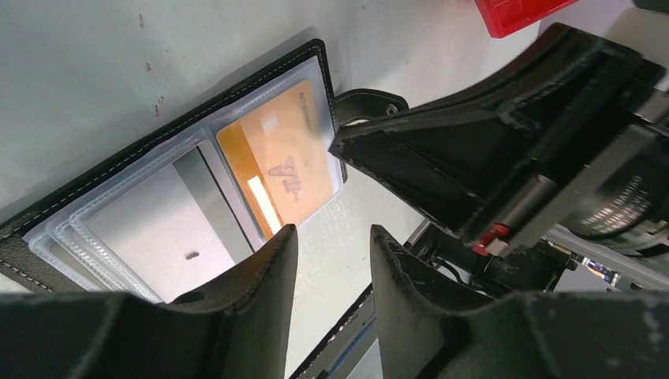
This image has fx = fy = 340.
<question>Is the red bin seen at <510, 15> located on the left relative to the gripper in this image?</question>
<answer>Nope</answer>
<question>How far ahead along the tool axis is the red bin seen at <510, 15> from the TCP? A rough figure will do.</question>
<answer>19 centimeters</answer>
